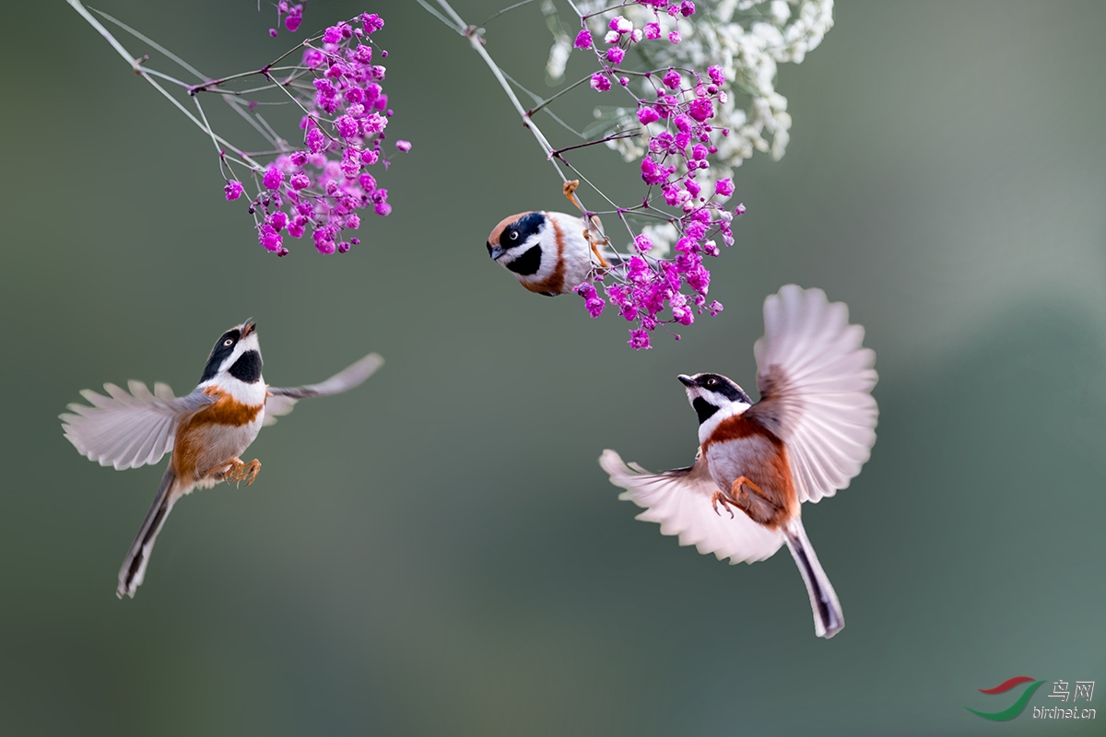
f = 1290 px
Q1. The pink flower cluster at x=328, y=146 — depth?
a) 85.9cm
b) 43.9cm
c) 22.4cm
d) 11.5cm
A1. b

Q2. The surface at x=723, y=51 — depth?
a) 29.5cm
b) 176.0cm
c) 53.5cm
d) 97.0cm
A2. c

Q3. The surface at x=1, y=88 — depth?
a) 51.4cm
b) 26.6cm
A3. a

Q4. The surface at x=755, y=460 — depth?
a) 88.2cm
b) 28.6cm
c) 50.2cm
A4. c

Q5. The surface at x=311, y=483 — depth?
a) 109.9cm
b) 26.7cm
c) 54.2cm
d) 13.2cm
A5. c

